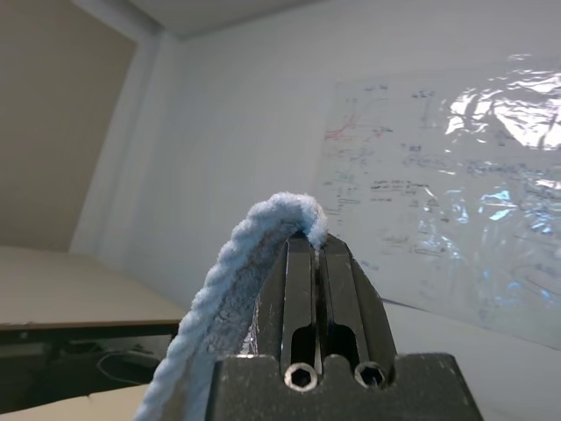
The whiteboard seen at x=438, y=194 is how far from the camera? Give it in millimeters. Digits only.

1278

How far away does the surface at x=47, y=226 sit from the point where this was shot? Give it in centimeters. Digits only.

214.8

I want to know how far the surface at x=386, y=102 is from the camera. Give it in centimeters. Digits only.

148.0

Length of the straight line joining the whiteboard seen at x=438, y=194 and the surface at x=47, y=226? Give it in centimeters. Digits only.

223.0

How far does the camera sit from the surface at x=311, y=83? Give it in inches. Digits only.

68.5

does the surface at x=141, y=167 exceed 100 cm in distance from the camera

Yes.

